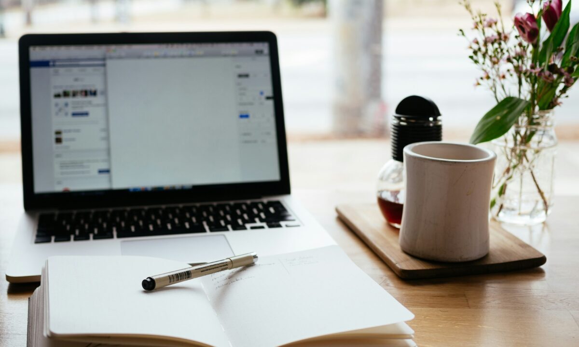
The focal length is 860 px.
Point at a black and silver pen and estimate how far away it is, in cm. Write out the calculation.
Location: (198, 271)
Opposite edges: (142, 286), (257, 257)
Size in the image = sqrt((257 - 142)**2 + (286 - 257)**2) = 119 px
Physical size ~ 10.6 cm
Distance from the camera = focal length * physical size / size in the image = 860 * 10.6 / 119 = 76.6 cm
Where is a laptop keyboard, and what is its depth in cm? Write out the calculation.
Location: (161, 220)
Opposite edges: (36, 230), (291, 214)
Size in the image = sqrt((291 - 36)**2 + (230 - 214)**2) = 256 px
Physical size ~ 28.0 cm
Distance from the camera = focal length * physical size / size in the image = 860 * 28.0 / 256 = 94.1 cm
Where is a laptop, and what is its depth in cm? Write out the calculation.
Location: (154, 150)
Opposite edges: (22, 140), (286, 159)
Size in the image = sqrt((286 - 22)**2 + (159 - 140)**2) = 265 px
Physical size ~ 30.6 cm
Distance from the camera = focal length * physical size / size in the image = 860 * 30.6 / 265 = 99.3 cm
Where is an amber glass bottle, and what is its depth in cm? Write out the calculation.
Location: (405, 133)
Opposite edges: (384, 217), (423, 96)
Size in the image = sqrt((423 - 384)**2 + (217 - 96)**2) = 127 px
Physical size ~ 13.5 cm
Distance from the camera = focal length * physical size / size in the image = 860 * 13.5 / 127 = 91.4 cm
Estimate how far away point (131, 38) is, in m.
1.016
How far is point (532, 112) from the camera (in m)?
0.920
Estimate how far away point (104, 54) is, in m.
1.006
